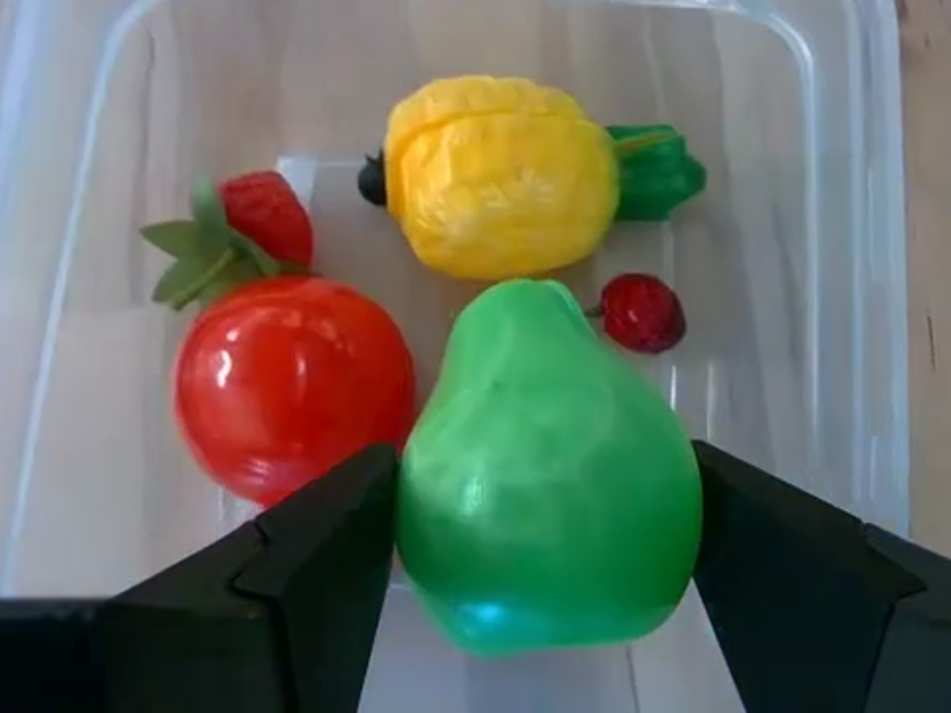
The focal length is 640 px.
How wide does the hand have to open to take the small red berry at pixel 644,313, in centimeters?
The true width of the small red berry at pixel 644,313 is 2.2 centimeters.
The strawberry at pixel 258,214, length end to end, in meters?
In real life, the strawberry at pixel 258,214 is about 0.028 meters long.
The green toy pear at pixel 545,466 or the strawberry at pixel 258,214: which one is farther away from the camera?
Of the green toy pear at pixel 545,466 and the strawberry at pixel 258,214, the one farther from the camera is the strawberry.
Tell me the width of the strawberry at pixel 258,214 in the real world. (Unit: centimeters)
The breadth of the strawberry at pixel 258,214 is about 1.6 centimeters.
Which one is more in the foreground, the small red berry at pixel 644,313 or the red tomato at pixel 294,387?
Of the small red berry at pixel 644,313 and the red tomato at pixel 294,387, the shallower in depth is the red tomato.
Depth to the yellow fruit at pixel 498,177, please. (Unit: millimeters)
Seen from the camera, the yellow fruit at pixel 498,177 lies at a depth of 138 millimeters.
